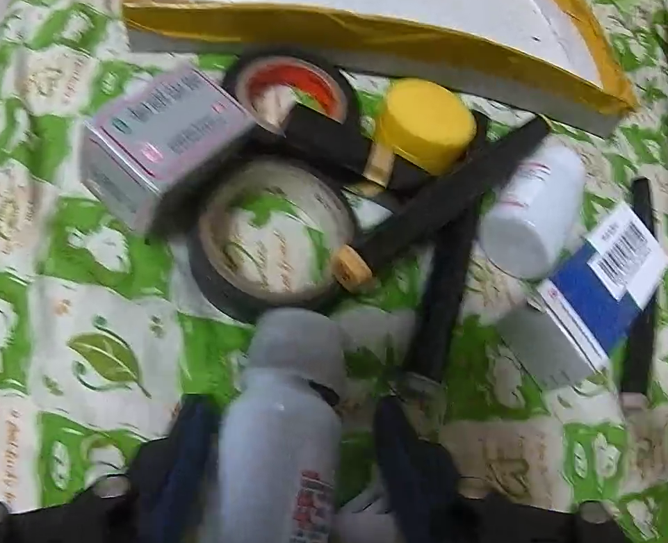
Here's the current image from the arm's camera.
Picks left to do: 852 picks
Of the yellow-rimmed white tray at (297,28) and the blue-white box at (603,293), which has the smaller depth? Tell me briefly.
It looks like the blue-white box is nearer.
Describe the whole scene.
A jumble of small items lies on a green and white cloth printed with leaves, including two rolls of tape, two small boxes, some bottles, a round yellow lid and several black stick-like objects. A white surface edged with yellow tape sits along the top. The dark fingers of a gripper show at the bottom edge.
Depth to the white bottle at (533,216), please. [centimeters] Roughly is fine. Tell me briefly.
Approximately 15 centimeters.
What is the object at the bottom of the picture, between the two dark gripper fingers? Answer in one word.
Bottle
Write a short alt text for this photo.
A gripper's view of tape rolls, small boxes, bottles and black sticks cluttered on a green and white patterned cloth.
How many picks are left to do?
There are 852 picks left to do.
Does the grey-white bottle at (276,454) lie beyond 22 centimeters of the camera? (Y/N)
N.
